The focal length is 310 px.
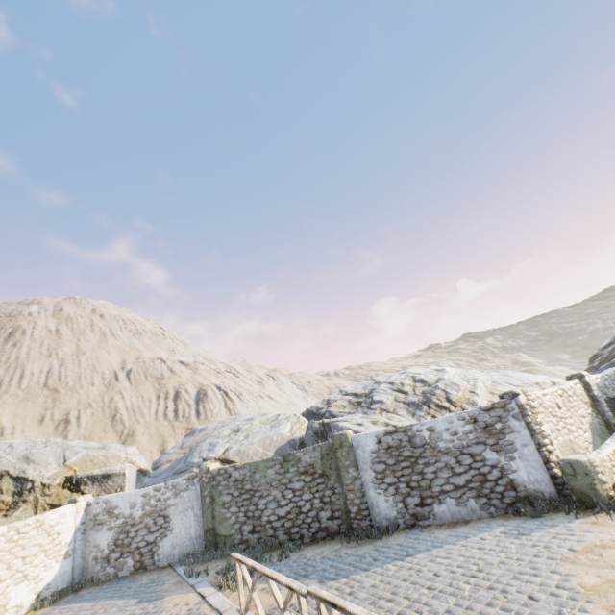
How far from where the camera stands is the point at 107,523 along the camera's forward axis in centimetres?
1316

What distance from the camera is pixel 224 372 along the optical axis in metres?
59.8

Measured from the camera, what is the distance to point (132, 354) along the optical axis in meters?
59.5

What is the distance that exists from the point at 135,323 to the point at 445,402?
250 feet

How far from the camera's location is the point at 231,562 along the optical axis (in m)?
10.8

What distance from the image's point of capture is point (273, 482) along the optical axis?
1194 centimetres

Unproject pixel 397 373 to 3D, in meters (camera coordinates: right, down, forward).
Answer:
(7.27, 5.32, 24.88)

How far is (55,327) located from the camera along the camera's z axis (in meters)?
59.0

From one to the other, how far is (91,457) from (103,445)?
2441 millimetres

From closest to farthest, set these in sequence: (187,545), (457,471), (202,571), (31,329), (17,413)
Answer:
(457,471)
(202,571)
(187,545)
(17,413)
(31,329)

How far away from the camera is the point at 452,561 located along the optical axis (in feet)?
23.4

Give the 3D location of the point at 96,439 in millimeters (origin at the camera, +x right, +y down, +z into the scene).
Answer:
(-23622, 14797, 34438)

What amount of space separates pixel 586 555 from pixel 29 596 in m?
17.2

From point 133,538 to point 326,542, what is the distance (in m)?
8.42

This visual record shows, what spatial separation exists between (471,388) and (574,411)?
7682mm

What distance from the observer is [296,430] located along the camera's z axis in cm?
1691

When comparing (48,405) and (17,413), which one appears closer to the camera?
(17,413)

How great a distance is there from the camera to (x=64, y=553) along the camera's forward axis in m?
12.4

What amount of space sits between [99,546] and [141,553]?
1960mm

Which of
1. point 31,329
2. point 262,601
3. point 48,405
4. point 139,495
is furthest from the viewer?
point 31,329

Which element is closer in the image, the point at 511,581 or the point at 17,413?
the point at 511,581

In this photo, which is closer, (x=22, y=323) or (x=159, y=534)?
(x=159, y=534)

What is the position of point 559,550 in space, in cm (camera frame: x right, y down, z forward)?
(535, 514, 652)
